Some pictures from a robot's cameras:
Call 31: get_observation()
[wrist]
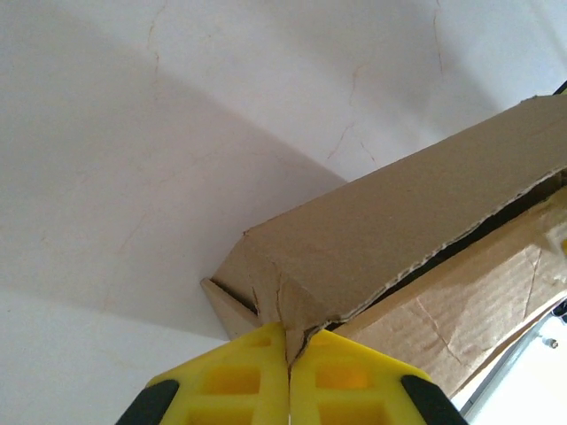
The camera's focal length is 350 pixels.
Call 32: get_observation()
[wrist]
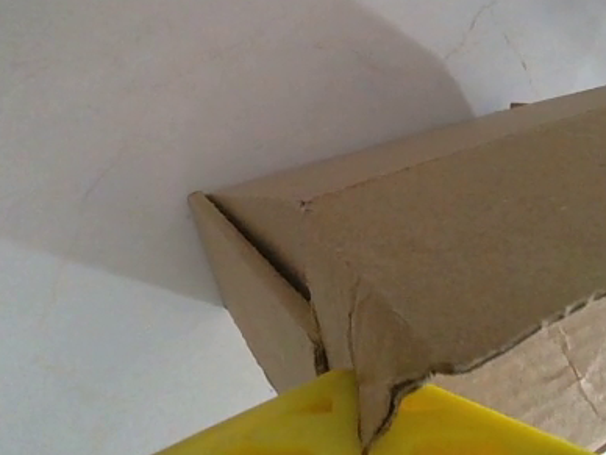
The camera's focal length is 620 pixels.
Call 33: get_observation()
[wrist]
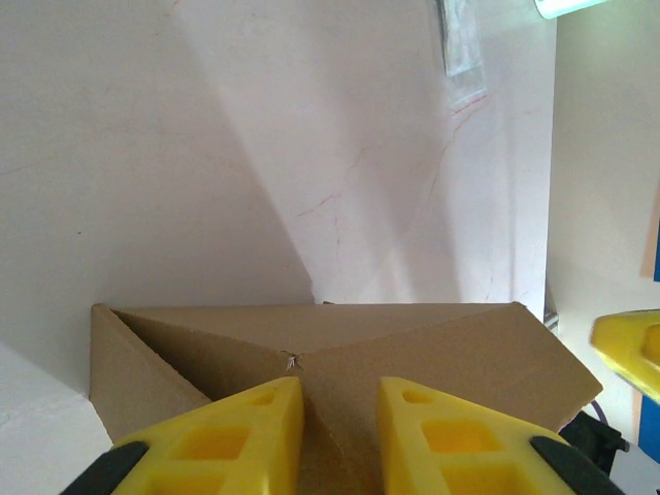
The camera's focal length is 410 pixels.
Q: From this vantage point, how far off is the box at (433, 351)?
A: 13.2 centimeters
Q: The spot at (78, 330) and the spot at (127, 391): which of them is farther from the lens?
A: the spot at (78, 330)
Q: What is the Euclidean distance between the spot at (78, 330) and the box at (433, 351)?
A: 17.5 centimeters
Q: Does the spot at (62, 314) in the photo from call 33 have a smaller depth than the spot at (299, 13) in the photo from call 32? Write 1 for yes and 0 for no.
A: 1
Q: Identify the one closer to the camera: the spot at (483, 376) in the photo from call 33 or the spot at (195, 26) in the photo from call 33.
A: the spot at (483, 376) in the photo from call 33
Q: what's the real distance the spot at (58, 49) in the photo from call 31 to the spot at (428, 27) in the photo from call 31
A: 32.1 centimeters
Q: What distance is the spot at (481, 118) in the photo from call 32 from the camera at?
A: 27.5 centimeters
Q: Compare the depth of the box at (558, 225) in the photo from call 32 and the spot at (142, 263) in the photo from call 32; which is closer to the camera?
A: the box at (558, 225) in the photo from call 32
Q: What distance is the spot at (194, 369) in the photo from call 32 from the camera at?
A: 25.9 centimeters
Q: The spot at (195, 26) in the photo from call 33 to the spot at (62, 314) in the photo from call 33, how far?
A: 17.0 centimeters
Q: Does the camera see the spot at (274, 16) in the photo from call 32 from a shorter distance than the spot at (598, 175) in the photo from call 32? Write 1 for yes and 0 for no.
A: 0
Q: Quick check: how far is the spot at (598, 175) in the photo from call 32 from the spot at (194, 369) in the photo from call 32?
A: 20.6 centimeters
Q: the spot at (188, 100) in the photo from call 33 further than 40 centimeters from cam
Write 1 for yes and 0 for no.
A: 0
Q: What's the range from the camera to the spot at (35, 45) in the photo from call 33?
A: 18.0 centimeters
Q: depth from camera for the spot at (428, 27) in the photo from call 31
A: 34.1 centimeters
